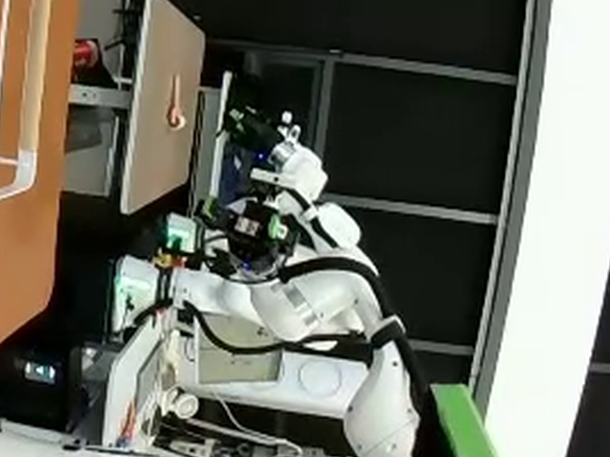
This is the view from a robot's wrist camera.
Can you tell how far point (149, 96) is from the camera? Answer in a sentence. It's roughly 224cm from the lens.
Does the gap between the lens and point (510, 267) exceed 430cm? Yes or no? yes
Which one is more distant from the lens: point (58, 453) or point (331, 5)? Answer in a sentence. Point (331, 5) is the more distant one.
